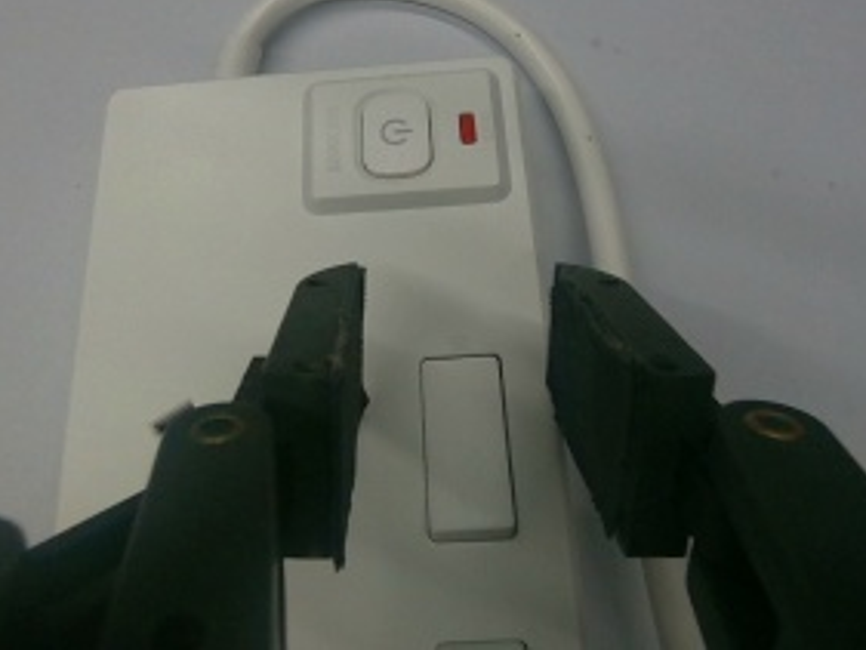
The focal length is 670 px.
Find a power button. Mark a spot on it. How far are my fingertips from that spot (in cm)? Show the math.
Where the fingertips would meet: at (452, 318), depth ≈ 11.2 cm
Power button: at (392, 112), depth ≈ 13.1 cm
Forward = object depth − fingertip depth = 13.1 − 11.2 = 1.9 cm
Right of the fingertips ≈ -1.0 cm
Down from the fingertips ≈ -3.9 cm
Total distance = √(forward² + right² + down²) = √(1.9² + (-1.0)² + (-3.9)²) = 4.5 cm
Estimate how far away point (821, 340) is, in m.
0.138
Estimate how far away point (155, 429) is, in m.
0.116
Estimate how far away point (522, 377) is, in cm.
11.4
